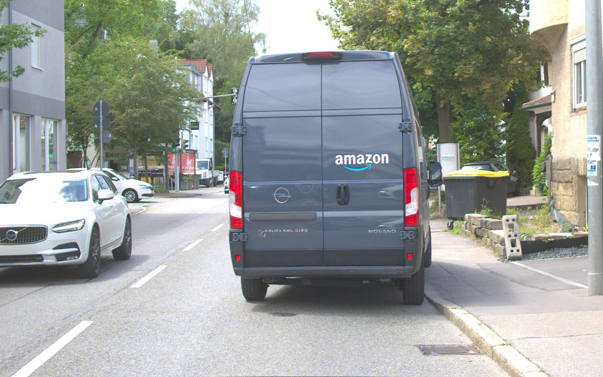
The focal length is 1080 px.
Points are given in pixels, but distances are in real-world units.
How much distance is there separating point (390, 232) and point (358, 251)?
38cm

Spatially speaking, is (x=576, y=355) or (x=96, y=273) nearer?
(x=576, y=355)

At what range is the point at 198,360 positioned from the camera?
28.0 feet

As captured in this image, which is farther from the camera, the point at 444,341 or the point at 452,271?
the point at 452,271

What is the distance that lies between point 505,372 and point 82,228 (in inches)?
310

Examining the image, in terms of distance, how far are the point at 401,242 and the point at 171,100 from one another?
145 feet

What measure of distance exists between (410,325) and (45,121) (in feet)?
84.8

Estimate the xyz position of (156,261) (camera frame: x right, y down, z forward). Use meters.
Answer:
(-2.33, 1.25, 17.51)

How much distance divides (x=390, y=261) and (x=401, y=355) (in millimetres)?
1998

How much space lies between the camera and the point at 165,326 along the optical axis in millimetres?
10254

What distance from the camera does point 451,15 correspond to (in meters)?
28.9

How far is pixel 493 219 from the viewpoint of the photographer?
770 inches

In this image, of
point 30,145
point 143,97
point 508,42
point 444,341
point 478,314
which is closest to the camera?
point 444,341

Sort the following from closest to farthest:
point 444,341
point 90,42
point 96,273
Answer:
point 444,341
point 96,273
point 90,42

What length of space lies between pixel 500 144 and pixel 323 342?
36.2 meters

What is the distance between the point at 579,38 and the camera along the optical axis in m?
23.6

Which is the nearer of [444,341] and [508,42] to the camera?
[444,341]

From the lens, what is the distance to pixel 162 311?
11393mm

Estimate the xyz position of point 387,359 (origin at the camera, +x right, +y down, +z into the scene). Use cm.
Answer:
(72, 142, 878)

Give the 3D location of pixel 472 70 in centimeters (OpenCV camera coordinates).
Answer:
(444, -291, 2758)

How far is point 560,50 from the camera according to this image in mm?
24956

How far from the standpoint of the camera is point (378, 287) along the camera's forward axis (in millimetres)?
11772

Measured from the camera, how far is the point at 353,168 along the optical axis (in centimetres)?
1089
